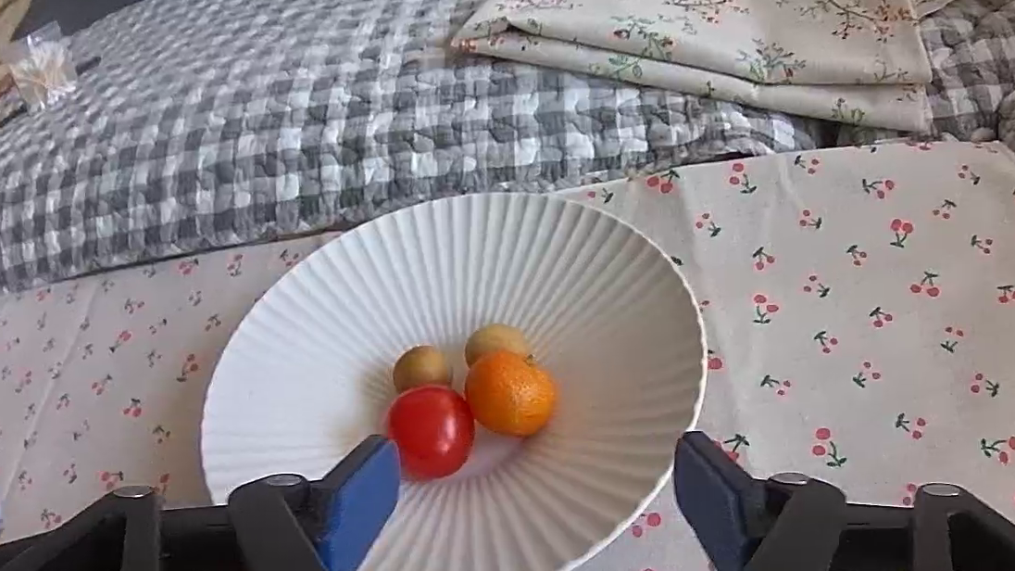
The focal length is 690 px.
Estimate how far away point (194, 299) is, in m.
0.397
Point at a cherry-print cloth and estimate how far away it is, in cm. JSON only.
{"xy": [908, 320], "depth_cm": 29.0}
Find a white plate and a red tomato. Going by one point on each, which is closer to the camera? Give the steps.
White plate: pixel (606, 311), depth ≈ 30.1 cm
Red tomato: pixel (431, 425), depth ≈ 26.6 cm
Compare the depths: 26.6 < 30.1
Answer: red tomato
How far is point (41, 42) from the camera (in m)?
0.547
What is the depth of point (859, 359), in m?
0.285
